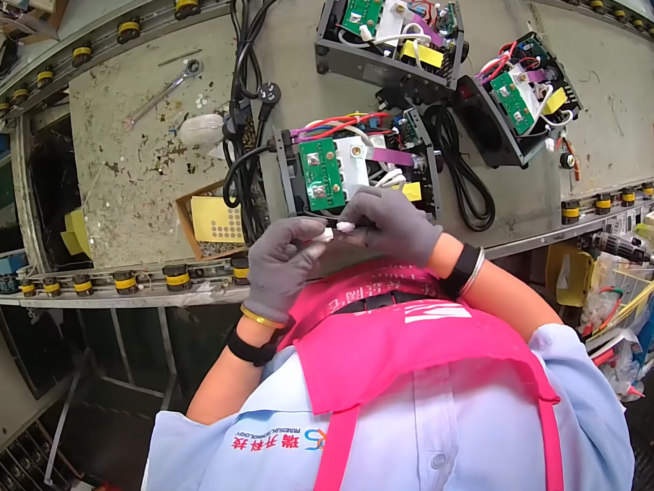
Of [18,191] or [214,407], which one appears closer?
[214,407]

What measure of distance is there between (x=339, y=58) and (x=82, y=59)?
583mm

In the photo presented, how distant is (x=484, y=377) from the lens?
8.23 inches

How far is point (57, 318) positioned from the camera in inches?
41.97

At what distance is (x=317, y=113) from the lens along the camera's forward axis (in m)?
0.483

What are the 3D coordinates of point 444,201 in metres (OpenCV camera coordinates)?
(0.204, -0.072, 0.509)

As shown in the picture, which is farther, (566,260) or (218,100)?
(566,260)

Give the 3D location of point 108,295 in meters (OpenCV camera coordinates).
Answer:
(-0.484, 0.123, 0.567)

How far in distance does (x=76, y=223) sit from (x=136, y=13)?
0.640 m

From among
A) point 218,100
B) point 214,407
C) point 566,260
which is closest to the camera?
point 214,407

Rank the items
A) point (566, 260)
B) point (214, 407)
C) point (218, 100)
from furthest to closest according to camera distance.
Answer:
point (566, 260) → point (218, 100) → point (214, 407)

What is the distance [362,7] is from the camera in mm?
346

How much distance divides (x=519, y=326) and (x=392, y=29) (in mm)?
428

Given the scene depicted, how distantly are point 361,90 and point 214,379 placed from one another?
504mm

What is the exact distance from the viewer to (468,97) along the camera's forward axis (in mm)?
403

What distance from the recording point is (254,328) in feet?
1.108

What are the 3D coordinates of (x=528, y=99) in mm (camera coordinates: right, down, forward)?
(345, -230, 397)

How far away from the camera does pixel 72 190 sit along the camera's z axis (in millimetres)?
712

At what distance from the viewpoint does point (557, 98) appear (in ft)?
1.241

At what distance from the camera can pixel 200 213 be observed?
560 millimetres

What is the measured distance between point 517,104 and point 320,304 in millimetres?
424

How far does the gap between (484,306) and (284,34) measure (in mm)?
512
